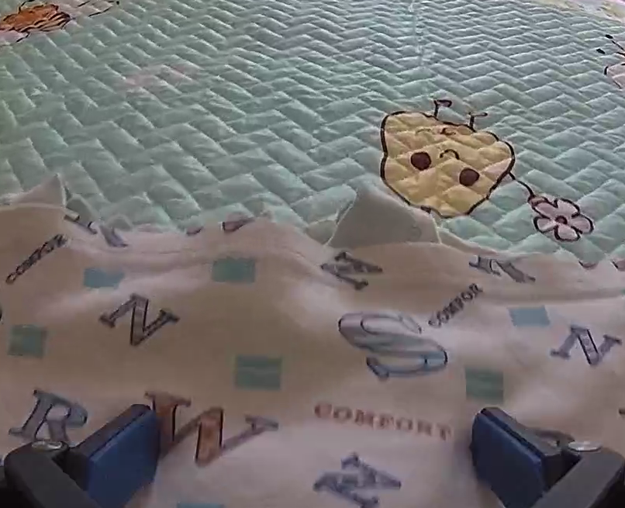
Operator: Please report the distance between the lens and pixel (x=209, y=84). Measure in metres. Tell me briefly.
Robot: Along the camera's viewing axis, pixel (x=209, y=84) is 0.335 m out.
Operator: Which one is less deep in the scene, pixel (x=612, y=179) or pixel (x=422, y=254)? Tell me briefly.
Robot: From the camera's viewpoint, the closer of pixel (x=612, y=179) and pixel (x=422, y=254) is pixel (x=422, y=254).
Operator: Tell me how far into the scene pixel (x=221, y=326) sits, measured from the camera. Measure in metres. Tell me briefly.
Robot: In this image, the depth of pixel (x=221, y=326) is roughly 0.182 m.
